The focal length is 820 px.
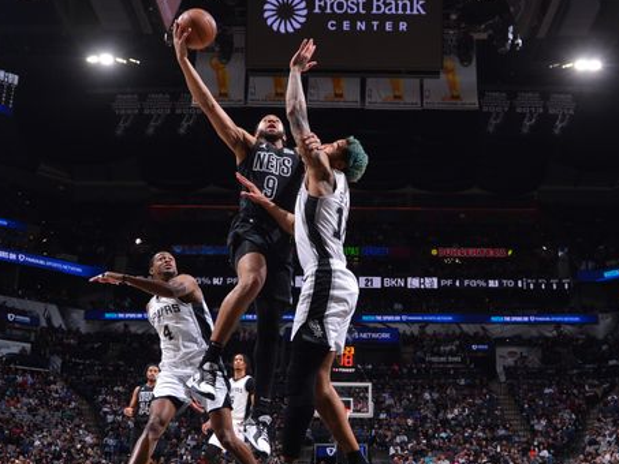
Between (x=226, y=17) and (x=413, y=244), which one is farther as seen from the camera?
(x=413, y=244)

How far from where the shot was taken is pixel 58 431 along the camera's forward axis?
980 inches

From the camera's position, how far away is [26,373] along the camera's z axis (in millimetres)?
28968

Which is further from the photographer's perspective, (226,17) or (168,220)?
(168,220)

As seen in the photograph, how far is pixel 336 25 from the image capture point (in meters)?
12.3

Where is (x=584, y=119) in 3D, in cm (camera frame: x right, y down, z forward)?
(916, -375, 2656)

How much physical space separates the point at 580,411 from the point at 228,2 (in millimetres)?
18992

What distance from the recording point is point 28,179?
108ft

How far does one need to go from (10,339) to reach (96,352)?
10.3ft

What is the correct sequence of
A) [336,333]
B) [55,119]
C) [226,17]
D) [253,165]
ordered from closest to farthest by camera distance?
[336,333] → [253,165] → [226,17] → [55,119]

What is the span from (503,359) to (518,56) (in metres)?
15.3

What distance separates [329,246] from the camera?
449cm

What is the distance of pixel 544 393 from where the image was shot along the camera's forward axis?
28.8 meters

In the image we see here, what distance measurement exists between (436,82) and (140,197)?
20.0 meters

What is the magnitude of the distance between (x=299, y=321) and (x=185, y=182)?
88.8ft

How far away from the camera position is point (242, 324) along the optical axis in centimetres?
3293

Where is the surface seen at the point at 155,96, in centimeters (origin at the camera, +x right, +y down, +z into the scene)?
(-435, -384, 2308)

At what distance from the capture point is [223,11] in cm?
1758

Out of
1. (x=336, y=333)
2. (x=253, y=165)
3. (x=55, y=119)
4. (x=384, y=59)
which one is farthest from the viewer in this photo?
(x=55, y=119)

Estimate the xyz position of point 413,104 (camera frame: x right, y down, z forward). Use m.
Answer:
(2.24, -2.75, 17.36)

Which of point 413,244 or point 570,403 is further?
point 413,244

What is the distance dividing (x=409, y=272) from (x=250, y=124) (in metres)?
9.88

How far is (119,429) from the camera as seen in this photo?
2572 centimetres
